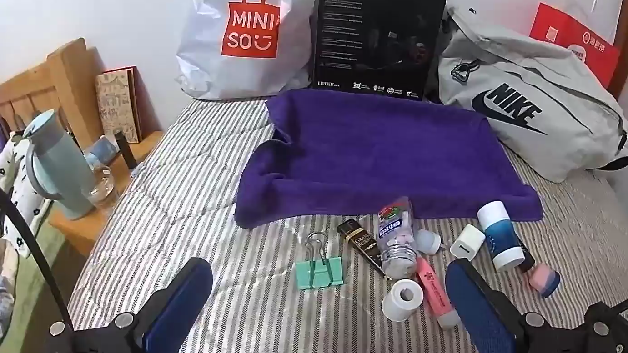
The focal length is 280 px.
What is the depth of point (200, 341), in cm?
19.3
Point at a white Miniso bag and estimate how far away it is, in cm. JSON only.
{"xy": [246, 33], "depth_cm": 36.6}
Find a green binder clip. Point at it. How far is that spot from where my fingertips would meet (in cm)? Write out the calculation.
Where the fingertips would meet: pixel (328, 252), depth ≈ 13.1 cm
Green binder clip: pixel (314, 273), depth ≈ 24.2 cm
Forward = object depth − fingertip depth = 24.2 − 13.1 = 11.1 cm
Right of the fingertips ≈ -1.3 cm
Down from the fingertips ≈ 5.0 cm
Distance = √(forward² + right² + down²) = √(11.1² + (-1.3)² + 5.0²) = 12.2 cm
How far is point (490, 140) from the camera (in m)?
0.39
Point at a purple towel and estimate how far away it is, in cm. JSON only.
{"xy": [339, 152], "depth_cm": 37.5}
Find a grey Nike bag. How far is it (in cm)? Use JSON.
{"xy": [544, 103], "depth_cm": 33.8}
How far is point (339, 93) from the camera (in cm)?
43.2
